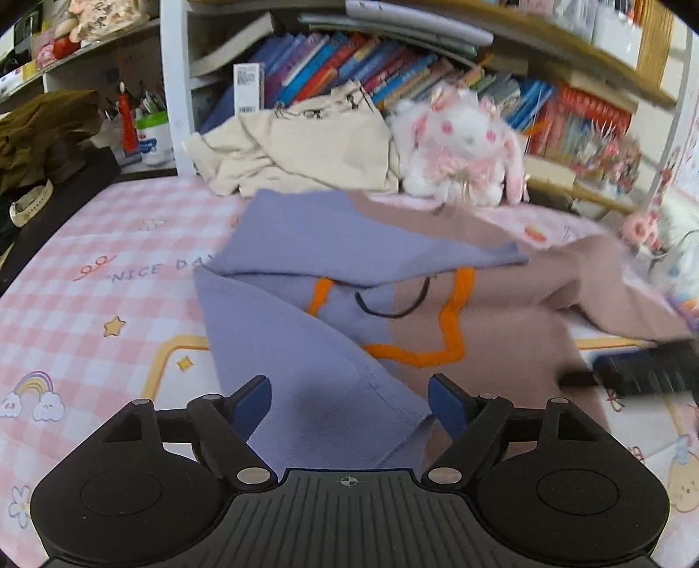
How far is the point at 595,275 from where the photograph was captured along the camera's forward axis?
11.73 inches

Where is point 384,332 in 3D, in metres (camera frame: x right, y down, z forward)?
(0.026, 0.024, 0.256)

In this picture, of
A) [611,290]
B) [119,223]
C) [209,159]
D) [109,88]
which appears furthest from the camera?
[109,88]

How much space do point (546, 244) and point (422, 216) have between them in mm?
191

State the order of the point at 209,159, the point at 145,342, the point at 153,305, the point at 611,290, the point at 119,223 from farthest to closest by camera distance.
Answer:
the point at 209,159 > the point at 119,223 > the point at 611,290 > the point at 153,305 > the point at 145,342

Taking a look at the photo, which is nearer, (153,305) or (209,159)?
(153,305)

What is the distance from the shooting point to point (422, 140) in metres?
0.405

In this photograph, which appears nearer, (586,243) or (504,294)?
(504,294)

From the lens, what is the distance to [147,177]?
495 millimetres

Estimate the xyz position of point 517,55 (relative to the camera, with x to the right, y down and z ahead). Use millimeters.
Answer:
(326, -481, 439)

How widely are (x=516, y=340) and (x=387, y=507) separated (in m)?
0.251

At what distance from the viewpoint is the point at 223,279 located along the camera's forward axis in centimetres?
26.4

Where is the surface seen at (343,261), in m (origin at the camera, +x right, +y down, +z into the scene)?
(-0.007, -0.037, 0.308)

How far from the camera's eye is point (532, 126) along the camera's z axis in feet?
1.535

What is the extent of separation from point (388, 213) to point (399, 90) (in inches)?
9.96

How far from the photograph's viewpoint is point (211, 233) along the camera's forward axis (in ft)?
1.179

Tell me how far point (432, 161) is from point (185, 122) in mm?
394

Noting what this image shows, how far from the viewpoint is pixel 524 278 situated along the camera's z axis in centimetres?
27.4

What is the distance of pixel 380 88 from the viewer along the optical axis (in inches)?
18.10

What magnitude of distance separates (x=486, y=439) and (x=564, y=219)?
0.562 metres

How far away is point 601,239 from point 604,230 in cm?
23.4

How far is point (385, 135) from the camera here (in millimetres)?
436
